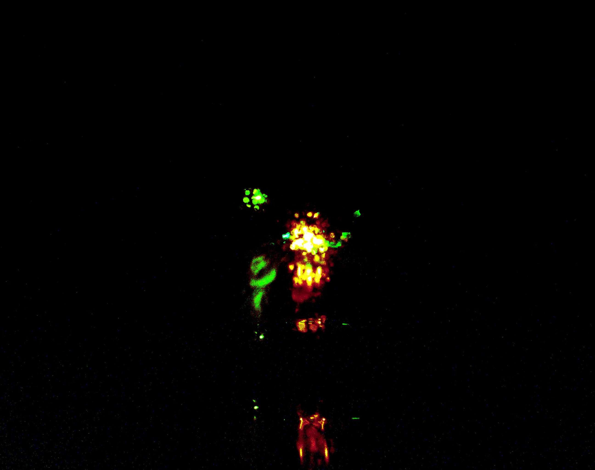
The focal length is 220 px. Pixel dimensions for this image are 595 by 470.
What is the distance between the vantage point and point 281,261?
41.9 ft

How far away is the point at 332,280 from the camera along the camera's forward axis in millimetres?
7335

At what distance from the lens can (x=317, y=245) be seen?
1556 cm

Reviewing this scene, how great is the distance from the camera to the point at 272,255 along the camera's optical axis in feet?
53.8

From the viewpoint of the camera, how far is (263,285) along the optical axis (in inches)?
265

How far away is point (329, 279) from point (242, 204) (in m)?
19.1

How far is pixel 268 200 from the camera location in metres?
29.4

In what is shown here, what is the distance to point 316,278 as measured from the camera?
779cm

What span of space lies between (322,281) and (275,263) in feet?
17.1

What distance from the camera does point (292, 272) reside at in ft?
29.1

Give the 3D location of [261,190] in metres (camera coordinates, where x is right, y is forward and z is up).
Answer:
(-4.62, 25.48, 4.86)

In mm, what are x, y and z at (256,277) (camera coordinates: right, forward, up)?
(-1594, 7816, -1526)

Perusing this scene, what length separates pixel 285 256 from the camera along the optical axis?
1527cm

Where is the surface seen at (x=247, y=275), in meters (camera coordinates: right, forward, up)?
(-2.07, 8.46, -1.58)
